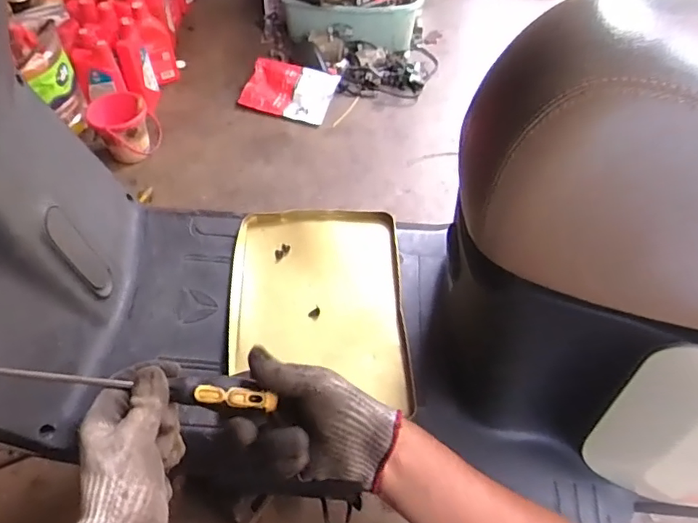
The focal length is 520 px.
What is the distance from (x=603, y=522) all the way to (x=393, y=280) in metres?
0.349

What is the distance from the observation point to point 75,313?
56.0 centimetres

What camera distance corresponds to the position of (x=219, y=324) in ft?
2.042

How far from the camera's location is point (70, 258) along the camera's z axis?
543 millimetres

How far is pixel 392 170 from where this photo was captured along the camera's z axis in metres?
1.543

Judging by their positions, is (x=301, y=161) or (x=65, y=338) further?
(x=301, y=161)

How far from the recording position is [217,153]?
59.18 inches

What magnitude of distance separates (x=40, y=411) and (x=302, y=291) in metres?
0.323

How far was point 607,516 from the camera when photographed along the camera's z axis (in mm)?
536

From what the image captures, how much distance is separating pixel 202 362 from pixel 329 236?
0.809 ft

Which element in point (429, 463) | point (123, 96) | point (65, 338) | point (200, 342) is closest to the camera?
point (429, 463)

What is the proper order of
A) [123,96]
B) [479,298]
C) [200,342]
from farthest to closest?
[123,96] > [200,342] > [479,298]

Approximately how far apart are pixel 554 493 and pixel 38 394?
551 mm

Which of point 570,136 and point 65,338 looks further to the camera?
point 65,338

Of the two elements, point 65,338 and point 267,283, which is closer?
point 65,338

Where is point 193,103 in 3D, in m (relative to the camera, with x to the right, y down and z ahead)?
(-0.488, -0.488, 1.668)

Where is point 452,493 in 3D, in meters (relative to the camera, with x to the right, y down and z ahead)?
(0.076, 0.172, 0.376)

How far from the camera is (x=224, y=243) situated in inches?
27.83

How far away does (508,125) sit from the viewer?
381 millimetres

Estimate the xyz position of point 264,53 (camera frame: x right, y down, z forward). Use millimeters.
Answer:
(-299, -721, 1902)

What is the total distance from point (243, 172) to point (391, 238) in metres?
0.909

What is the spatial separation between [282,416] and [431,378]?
0.726 feet

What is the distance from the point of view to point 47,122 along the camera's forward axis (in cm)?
60.1
